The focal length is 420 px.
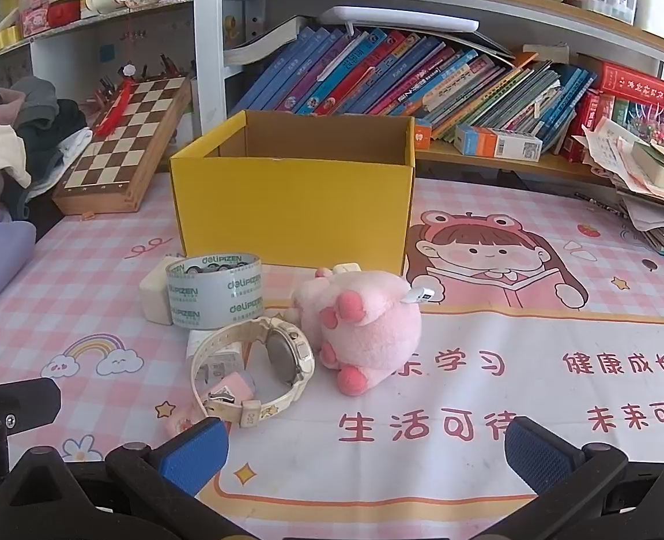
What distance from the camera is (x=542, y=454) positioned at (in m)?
0.094

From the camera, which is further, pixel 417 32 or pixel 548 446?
pixel 417 32

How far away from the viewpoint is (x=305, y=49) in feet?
2.200

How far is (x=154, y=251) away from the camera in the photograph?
485 millimetres

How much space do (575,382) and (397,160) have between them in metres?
0.377

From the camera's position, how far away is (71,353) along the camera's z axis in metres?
0.341

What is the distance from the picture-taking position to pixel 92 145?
59.8 centimetres

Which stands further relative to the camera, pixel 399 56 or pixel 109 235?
pixel 399 56

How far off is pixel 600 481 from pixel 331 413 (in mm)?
247

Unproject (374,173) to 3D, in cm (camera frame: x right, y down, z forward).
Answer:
(3.7, -8.7, 37.9)

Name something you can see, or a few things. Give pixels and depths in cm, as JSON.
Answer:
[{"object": "pink tablecloth", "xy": [580, 292], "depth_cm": 42.3}, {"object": "plush toy", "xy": [368, 321], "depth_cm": 28.2}]

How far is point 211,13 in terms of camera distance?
0.559 metres

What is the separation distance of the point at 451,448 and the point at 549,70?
680mm

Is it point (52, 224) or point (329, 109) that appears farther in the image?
point (329, 109)

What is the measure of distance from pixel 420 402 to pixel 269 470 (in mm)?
120

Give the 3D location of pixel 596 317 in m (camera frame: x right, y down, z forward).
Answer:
(0.275, 0.044, 0.387)

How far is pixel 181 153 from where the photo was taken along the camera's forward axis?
417 mm

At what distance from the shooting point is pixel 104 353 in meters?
0.340
